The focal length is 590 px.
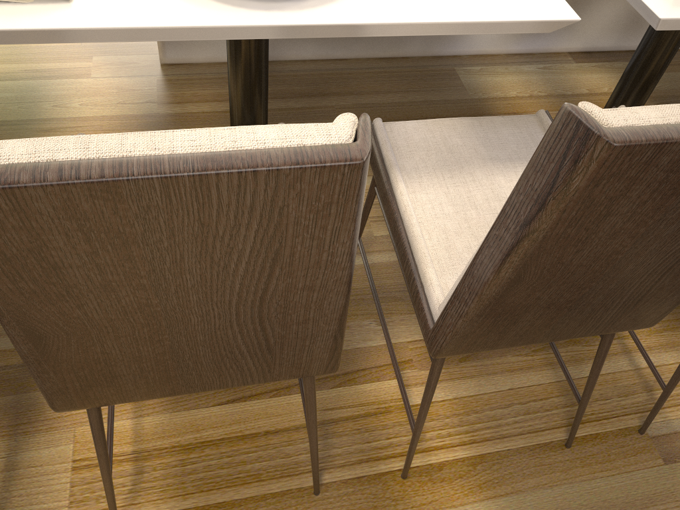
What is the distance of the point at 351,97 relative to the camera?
2.02 m

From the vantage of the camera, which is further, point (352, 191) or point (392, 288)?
point (392, 288)

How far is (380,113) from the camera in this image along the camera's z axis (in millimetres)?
1978

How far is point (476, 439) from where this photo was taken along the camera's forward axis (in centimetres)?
128

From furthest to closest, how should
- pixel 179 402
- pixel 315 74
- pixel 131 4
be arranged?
pixel 315 74, pixel 179 402, pixel 131 4

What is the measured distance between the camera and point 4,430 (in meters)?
1.19

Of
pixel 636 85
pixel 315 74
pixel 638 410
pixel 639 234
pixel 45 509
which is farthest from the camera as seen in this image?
pixel 315 74

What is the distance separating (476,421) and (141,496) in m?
0.71

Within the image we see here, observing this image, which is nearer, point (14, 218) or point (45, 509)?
point (14, 218)

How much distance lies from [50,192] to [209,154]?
121 mm

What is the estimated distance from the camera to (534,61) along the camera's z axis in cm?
229

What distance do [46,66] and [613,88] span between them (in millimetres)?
2026

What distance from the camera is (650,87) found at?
1.72 meters

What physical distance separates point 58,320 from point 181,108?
1391mm

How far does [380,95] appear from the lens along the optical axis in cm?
204

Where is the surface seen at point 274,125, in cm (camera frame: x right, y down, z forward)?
(-6, -9, 50)

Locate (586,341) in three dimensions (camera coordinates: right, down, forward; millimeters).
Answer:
(616, 279, 1472)

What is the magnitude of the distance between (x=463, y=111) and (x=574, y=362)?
96cm

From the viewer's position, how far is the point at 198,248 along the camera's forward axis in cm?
54

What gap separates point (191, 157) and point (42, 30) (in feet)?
1.63

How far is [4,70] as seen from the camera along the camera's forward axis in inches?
75.6

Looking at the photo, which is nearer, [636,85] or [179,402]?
[179,402]

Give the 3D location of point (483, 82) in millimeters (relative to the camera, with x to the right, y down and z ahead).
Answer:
(528, -542, 2160)
